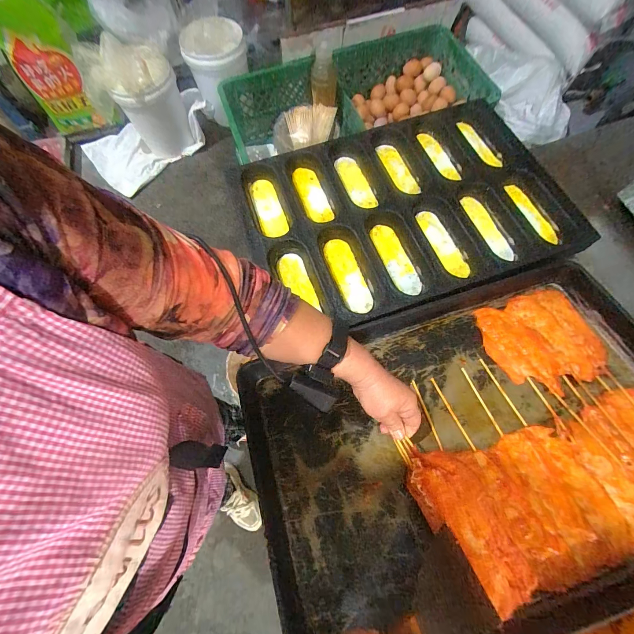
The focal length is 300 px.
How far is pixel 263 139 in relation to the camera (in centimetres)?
91.9

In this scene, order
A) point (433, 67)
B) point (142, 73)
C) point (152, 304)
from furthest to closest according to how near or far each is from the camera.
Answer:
point (142, 73), point (433, 67), point (152, 304)

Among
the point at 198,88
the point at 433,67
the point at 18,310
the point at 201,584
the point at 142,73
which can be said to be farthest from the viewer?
the point at 198,88

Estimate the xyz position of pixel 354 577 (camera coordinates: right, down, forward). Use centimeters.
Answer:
(4.7, 32.6, 38.0)

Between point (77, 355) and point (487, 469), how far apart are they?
48.0cm

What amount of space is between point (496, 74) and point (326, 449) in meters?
1.377

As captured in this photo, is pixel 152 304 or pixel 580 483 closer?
pixel 152 304

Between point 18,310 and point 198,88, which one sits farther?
point 198,88

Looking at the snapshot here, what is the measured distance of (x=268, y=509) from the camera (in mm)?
427

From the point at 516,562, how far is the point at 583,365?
0.316 meters

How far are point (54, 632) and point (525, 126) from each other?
1.164m

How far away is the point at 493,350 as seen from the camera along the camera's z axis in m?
0.505

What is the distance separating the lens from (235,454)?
115.4 cm

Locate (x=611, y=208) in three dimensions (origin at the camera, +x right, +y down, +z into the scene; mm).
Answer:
(650, -239, 671)

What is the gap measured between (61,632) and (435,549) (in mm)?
380

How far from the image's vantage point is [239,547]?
3.493ft

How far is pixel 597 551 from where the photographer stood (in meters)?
0.365

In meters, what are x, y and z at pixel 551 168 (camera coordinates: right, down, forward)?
(0.546, -0.346, 0.707)

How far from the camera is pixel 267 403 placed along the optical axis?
48.9cm

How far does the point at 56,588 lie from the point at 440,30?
1.330m

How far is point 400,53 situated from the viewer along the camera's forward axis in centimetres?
92.0

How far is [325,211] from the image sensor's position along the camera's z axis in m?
0.618

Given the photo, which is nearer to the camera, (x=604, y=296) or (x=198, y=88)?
(x=604, y=296)
